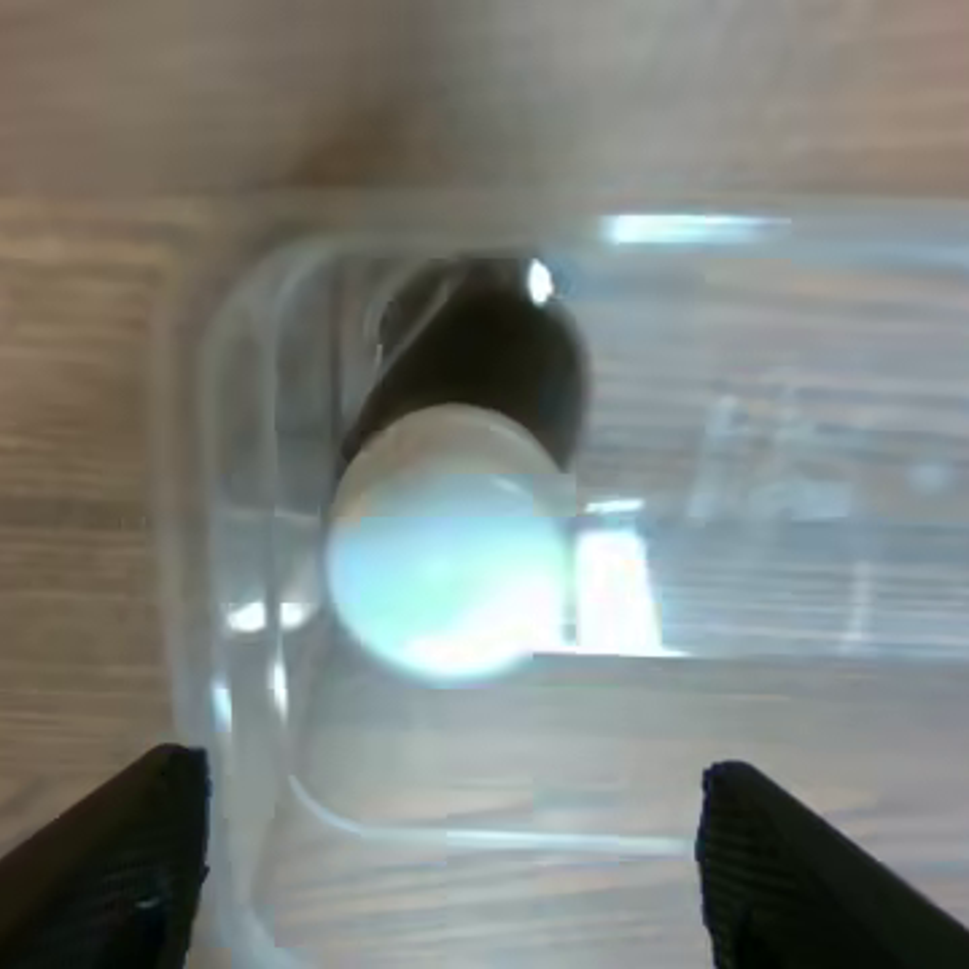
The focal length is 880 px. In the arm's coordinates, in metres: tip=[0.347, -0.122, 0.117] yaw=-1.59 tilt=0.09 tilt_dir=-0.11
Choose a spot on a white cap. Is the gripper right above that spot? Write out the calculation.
White cap: at (448, 539)
Where the gripper would land: (444, 431)
Offset right in the image ≈ 0.001 m
Offset up in the image ≈ 0.024 m, ignoring height (the point only appears below the landing spot because of the viewpoint)
Image right, in the arm's axes = (cos(yaw), sin(yaw)) = (cos(-1.59), sin(-1.59)) = (-0.019, -1.000)
Image up, in the arm's axes = (-sin(yaw), cos(yaw)) = (1.000, -0.019)
Move = offset right · image right + offset up · image up = 0.001 · (-0.019, -1.000) + 0.024 · (1.000, -0.019) = (0.024, -0.001) m
Goal = tip + move = (0.347, -0.122) + (0.024, -0.001) = (0.371, -0.123) m
Length of the move = √(0.024² + (-0.001)²) = 0.024 m
Lined up (within 0.02 m)? 0.024 ≥ 0.02, so no
